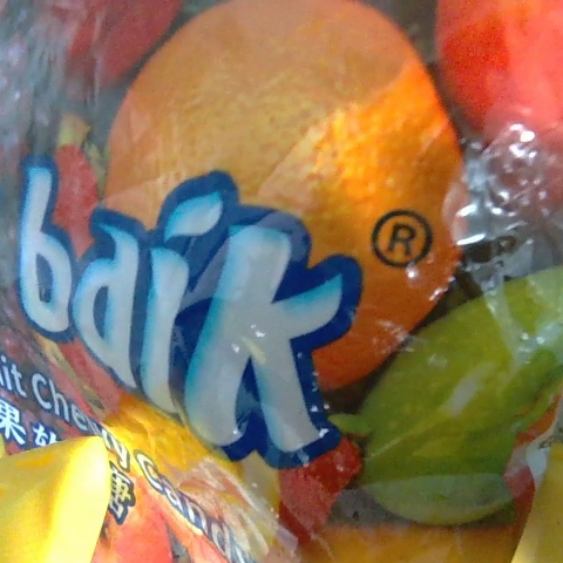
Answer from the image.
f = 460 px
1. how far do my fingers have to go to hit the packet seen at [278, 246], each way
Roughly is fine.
0 centimeters to the left; 5 centimeters up; 1 centimeter back
